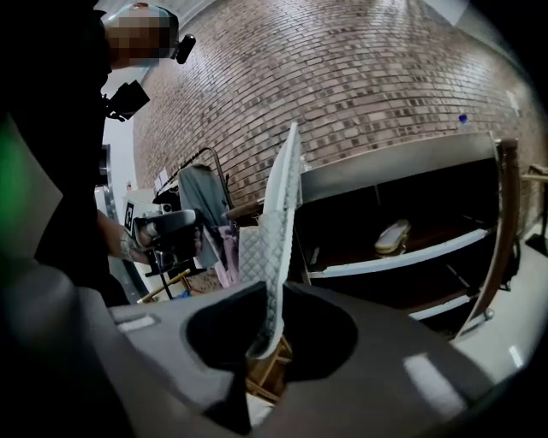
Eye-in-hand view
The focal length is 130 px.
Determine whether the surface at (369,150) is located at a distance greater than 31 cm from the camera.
yes
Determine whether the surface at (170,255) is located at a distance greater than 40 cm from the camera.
no
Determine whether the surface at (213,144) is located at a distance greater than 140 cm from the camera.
no
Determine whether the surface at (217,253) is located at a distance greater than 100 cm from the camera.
no
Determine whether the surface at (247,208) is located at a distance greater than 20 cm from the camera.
yes
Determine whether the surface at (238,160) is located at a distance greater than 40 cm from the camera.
yes
